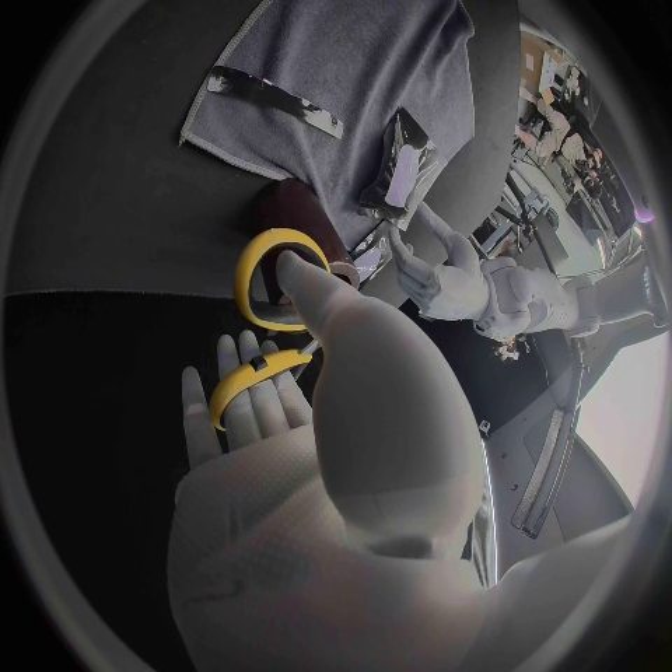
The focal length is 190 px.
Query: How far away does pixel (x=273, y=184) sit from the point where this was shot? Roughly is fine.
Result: 16 centimeters.
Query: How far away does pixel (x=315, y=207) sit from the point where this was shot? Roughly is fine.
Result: 16 centimeters.
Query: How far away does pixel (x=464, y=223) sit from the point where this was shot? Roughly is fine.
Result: 45 centimeters.
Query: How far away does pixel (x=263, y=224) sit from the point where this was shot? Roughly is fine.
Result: 16 centimeters.
